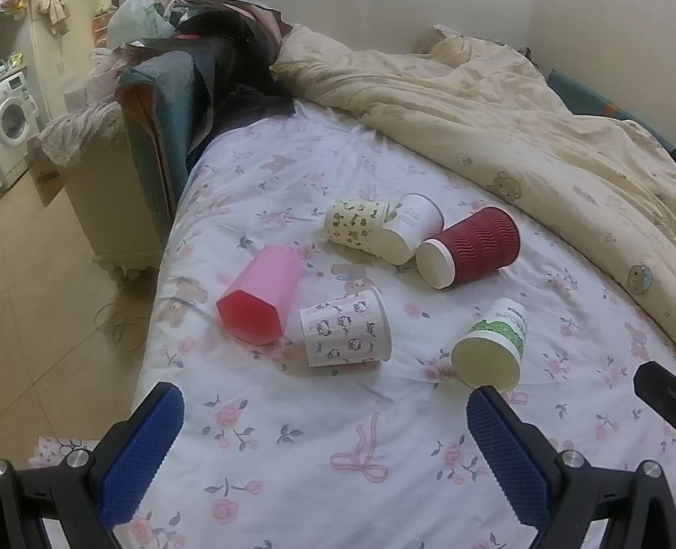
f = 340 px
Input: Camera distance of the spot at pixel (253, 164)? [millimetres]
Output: 530 millimetres
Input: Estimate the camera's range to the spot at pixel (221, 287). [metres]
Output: 0.343 metres
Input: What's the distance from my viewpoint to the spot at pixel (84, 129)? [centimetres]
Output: 51.7 centimetres
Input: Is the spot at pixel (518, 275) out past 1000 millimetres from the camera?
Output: no
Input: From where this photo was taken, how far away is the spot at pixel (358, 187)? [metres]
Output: 0.519 metres
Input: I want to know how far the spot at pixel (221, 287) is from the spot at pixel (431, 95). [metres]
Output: 0.684 metres
